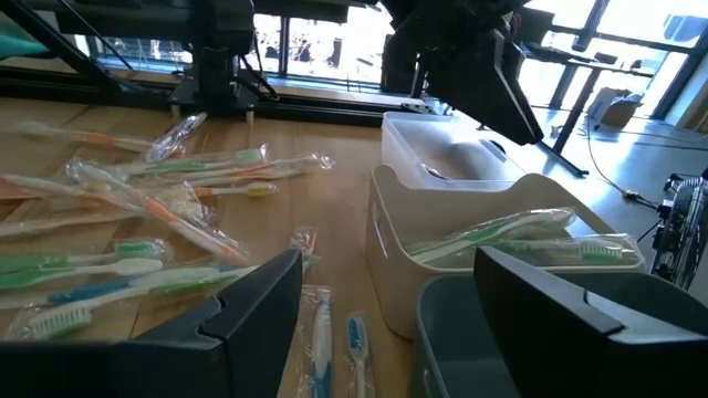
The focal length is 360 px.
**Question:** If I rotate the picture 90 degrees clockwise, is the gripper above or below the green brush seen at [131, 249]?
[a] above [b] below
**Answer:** b

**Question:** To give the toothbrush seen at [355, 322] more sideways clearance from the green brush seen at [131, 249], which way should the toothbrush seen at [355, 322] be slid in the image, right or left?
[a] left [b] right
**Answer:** b

